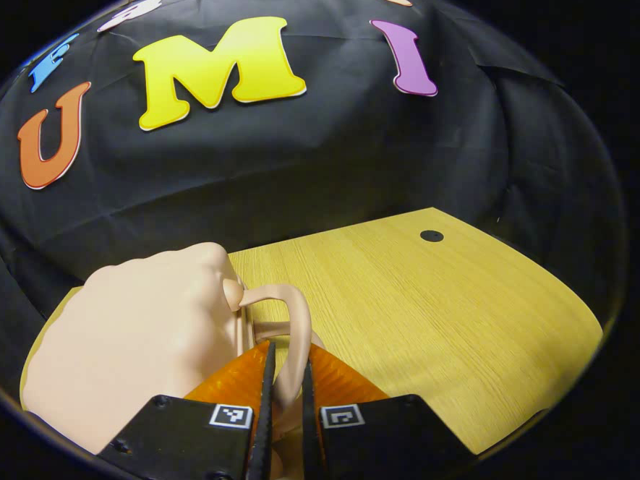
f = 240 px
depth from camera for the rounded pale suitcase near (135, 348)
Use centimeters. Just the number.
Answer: 8.8
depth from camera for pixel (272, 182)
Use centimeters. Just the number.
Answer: 39.9
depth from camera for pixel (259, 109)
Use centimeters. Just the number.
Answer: 32.9
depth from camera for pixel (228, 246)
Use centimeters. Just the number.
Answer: 42.7
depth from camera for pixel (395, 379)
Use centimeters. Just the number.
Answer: 18.3
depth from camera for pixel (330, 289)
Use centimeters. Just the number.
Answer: 33.0
